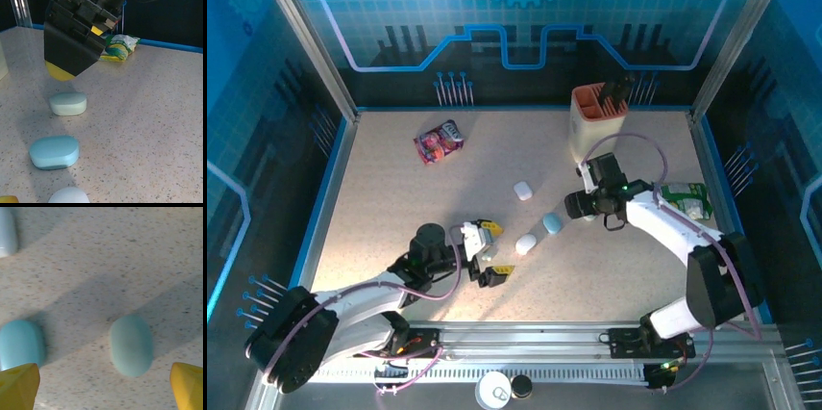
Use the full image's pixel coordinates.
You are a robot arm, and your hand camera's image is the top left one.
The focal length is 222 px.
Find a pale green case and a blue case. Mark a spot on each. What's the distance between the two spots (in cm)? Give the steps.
Pale green case: at (68, 104), depth ~ 34.4 cm
Blue case: at (54, 152), depth ~ 26.4 cm
Difference across the image ~ 6.6 cm
Depth difference = 34.4 - 26.4 = 8.0 cm
Straight-line distance = sqrt(difference across the image**2 + depth difference**2) = sqrt(6.6**2 + 8.0**2) = 10.4 cm
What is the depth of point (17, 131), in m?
0.327
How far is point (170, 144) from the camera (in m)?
0.317
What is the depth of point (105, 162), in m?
0.288
